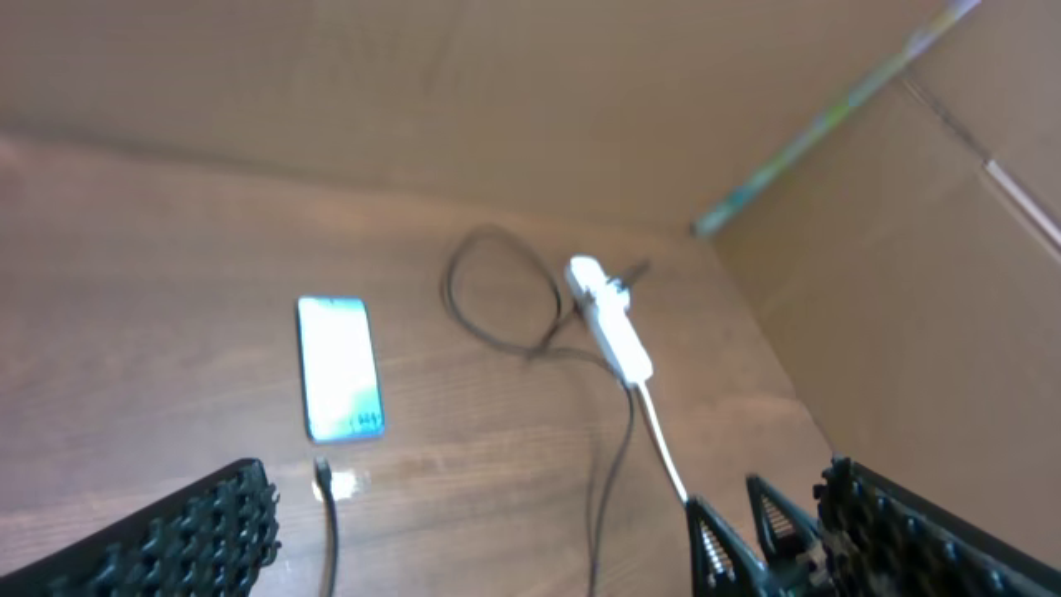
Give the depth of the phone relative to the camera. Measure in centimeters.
55.6 cm
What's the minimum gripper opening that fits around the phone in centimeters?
7.3 cm
